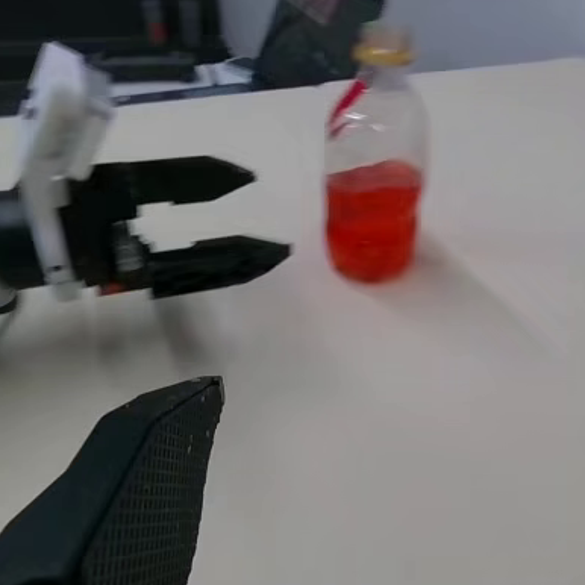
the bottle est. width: 6.5 centimeters
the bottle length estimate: 16.0 centimeters
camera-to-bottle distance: 35.8 centimeters
